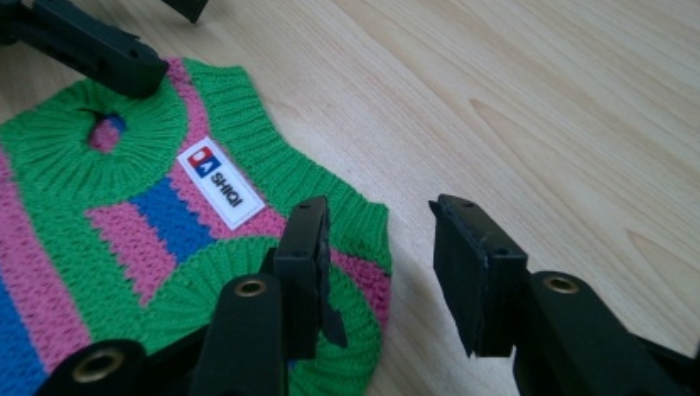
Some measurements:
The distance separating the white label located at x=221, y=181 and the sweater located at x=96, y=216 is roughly 4.4 cm.
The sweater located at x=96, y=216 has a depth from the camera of 12.8 cm.
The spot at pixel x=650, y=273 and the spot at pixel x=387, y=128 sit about 10.6 cm from each other.
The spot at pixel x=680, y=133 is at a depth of 14.8 cm.
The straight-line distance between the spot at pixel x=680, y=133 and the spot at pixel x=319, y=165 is 14.7 cm.
